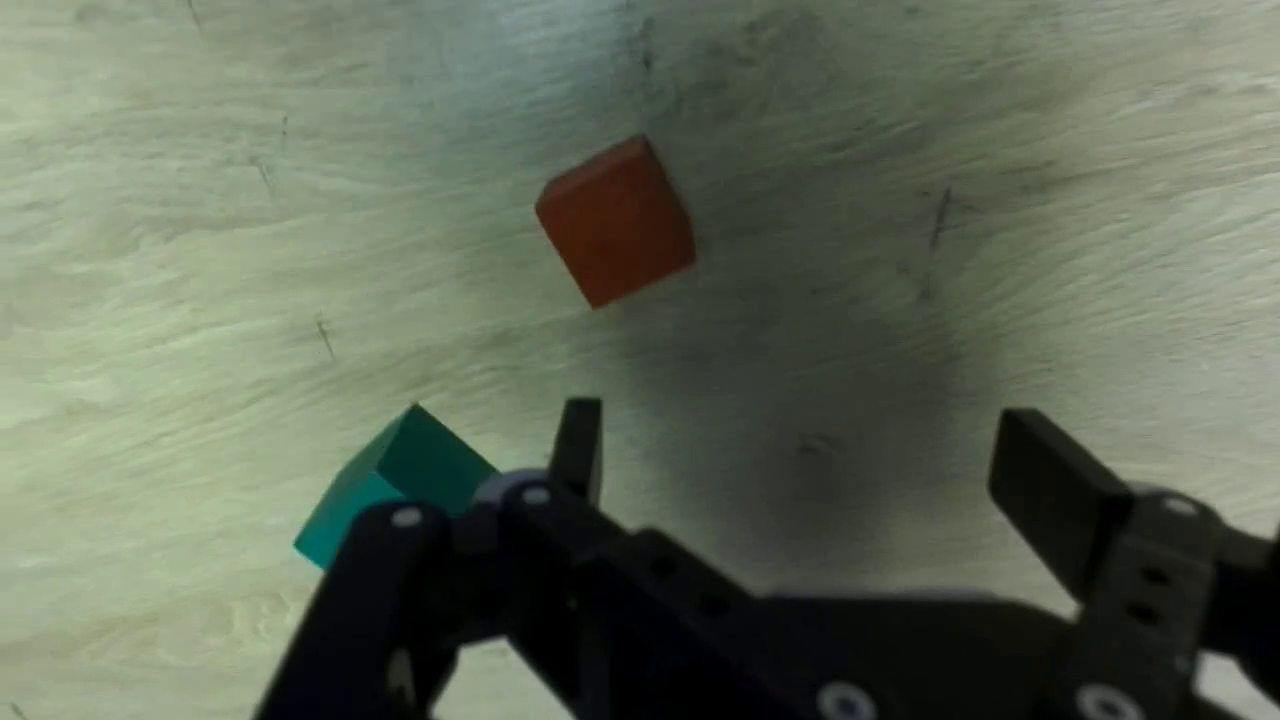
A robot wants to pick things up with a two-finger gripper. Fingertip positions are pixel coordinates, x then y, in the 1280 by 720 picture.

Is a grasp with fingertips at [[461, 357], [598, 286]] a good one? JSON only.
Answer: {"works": false, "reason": "finger_hits_object"}

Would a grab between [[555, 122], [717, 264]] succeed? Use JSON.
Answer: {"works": true}

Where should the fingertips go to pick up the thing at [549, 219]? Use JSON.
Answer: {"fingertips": [[544, 250], [697, 171]]}

